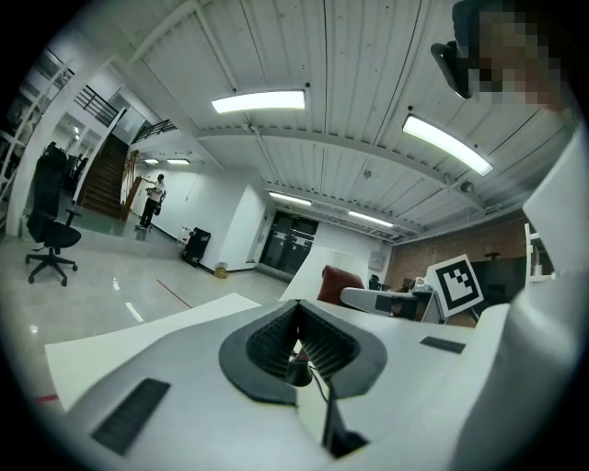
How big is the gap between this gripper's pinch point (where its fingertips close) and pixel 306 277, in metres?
0.185

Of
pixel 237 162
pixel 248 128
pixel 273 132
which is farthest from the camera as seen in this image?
pixel 237 162

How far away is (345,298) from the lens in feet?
0.631

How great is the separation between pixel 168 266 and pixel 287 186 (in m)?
3.490

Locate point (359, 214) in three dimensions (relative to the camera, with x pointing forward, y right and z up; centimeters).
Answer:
(330.7, 164.0, 51.0)

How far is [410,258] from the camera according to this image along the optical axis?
334.5 cm

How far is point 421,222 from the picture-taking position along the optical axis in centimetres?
293.9

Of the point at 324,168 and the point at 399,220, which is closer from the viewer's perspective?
the point at 324,168

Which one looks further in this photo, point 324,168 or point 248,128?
point 324,168

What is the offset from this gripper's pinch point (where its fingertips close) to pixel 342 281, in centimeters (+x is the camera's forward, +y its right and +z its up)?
(10.0, 6.9, -2.2)

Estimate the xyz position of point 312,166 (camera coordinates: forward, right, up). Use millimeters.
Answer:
(2681, 368, 1405)

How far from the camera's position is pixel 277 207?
4.695 meters

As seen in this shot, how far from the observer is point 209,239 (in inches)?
120.28

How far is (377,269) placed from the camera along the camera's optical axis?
4.057 metres

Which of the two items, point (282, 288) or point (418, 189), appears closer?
point (418, 189)

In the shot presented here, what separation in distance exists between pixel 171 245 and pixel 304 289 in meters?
3.669

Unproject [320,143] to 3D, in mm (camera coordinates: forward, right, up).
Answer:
(1773, 377, 1329)

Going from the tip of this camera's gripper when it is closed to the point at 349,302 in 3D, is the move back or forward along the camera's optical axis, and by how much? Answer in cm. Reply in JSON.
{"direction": "forward", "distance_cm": 7.6}

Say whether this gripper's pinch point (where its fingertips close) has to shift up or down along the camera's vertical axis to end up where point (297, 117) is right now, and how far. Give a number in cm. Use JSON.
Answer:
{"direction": "up", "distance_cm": 172.8}

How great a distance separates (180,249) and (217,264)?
105.9 cm

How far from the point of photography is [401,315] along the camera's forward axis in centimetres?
13.7

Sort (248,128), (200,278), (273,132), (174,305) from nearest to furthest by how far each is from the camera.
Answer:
(174,305) < (248,128) < (273,132) < (200,278)

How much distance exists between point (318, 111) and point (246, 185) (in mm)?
2383

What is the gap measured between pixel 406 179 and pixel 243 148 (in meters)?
3.305

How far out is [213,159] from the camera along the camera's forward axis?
297.2 centimetres

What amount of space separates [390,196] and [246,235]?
3.763 metres

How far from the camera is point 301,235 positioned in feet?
14.700
